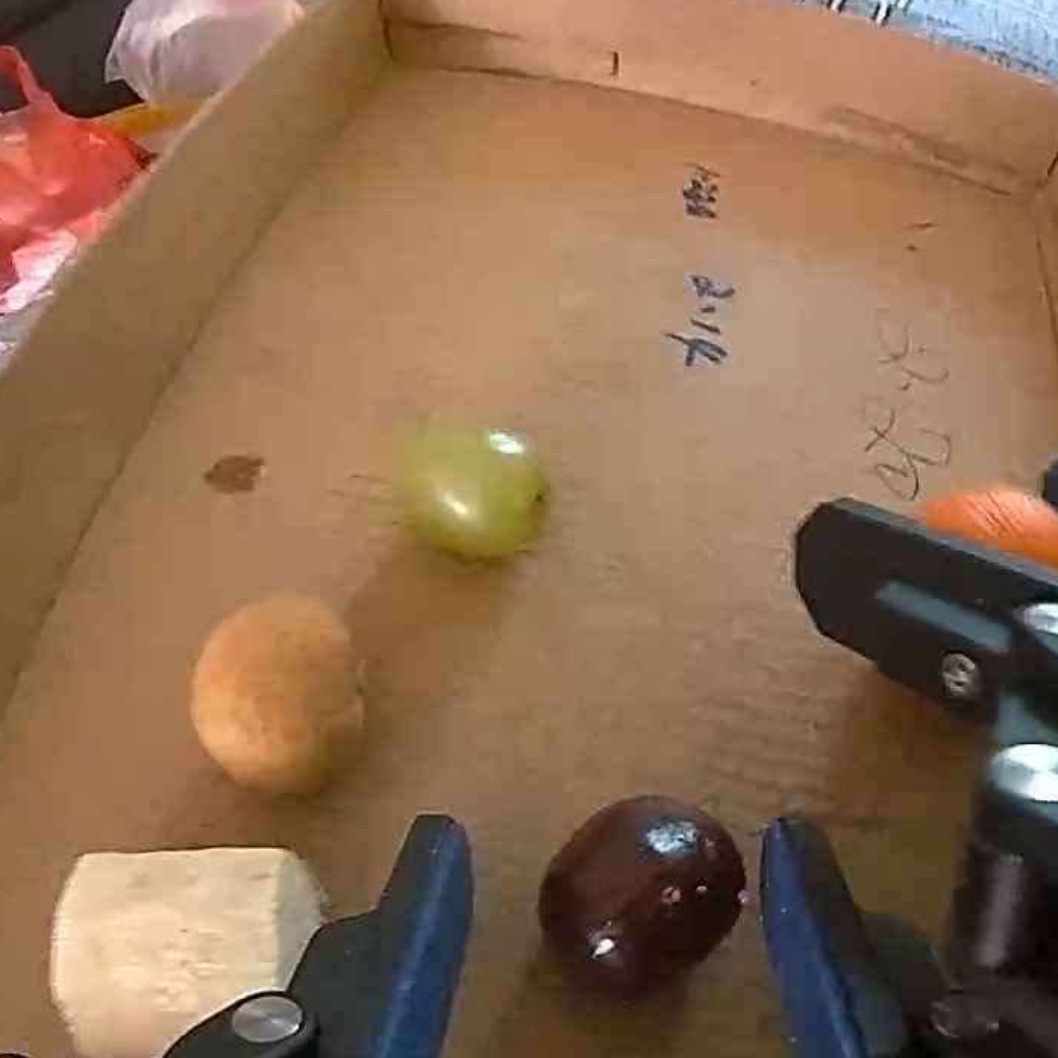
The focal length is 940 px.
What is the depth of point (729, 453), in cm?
17.7
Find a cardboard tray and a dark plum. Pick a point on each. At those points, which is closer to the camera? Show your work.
Cardboard tray: at (510, 61), depth ≈ 23.6 cm
Dark plum: at (641, 917), depth ≈ 11.4 cm
Depths: 11.4 < 23.6
Answer: dark plum
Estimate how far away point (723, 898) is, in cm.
12.0
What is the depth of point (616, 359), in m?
0.186
